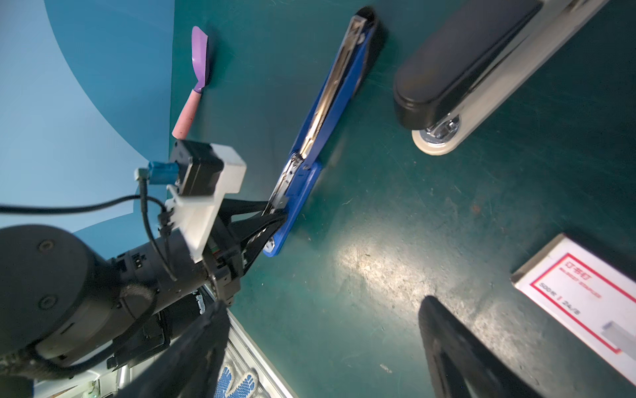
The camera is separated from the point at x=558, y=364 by 13.7 cm.
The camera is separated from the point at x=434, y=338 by 8.8 cm.
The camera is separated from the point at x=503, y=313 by 15.3 cm.
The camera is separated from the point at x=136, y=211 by 61.0 cm.
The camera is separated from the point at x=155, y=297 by 18.0 cm.
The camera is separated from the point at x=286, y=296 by 29.9 cm.
